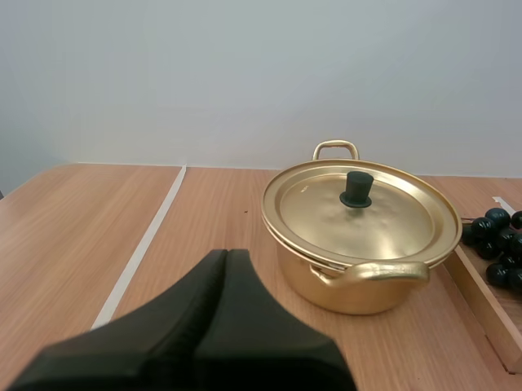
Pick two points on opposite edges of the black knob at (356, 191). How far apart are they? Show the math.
Real span ≈ 3.1 cm
Edges: (354, 206), (359, 171)
Span in the image = √((359 - 354)² + (206 - 171)²) = 35 px
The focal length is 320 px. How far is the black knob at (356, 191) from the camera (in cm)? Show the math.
Depth = focal length · real span / span in the image = 320 · 3.1 / 35 = 28.3 cm
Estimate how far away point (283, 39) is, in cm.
40.4
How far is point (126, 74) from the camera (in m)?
0.435
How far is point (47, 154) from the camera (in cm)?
50.9
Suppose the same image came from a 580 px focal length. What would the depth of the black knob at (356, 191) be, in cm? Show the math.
Depth = focal length · real span / span in the image = 580 · 3.1 / 35 = 51.4 cm
